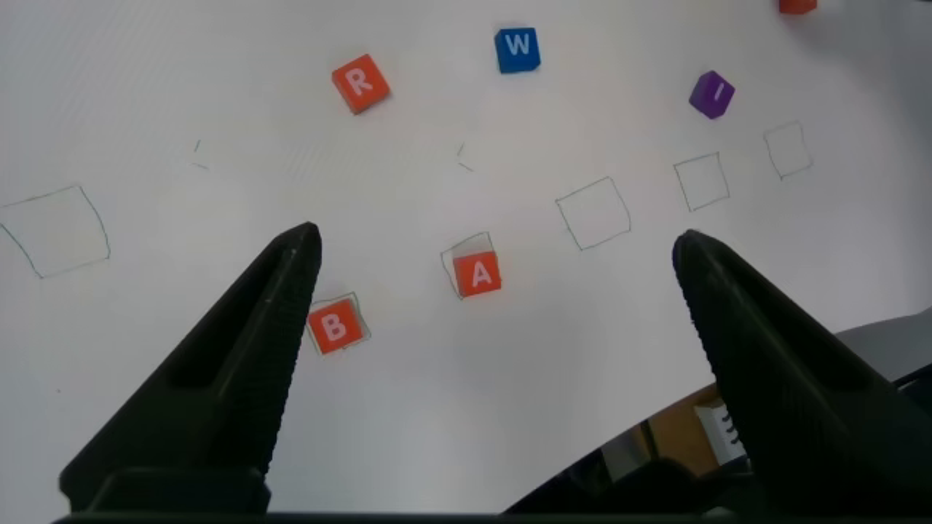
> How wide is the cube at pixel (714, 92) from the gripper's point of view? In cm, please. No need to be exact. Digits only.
3
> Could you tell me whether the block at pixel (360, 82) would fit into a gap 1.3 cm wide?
No.
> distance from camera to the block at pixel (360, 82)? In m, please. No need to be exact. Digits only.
0.33
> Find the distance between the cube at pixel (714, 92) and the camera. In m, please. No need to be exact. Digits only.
0.41
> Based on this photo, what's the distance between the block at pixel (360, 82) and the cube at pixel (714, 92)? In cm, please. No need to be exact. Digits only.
31
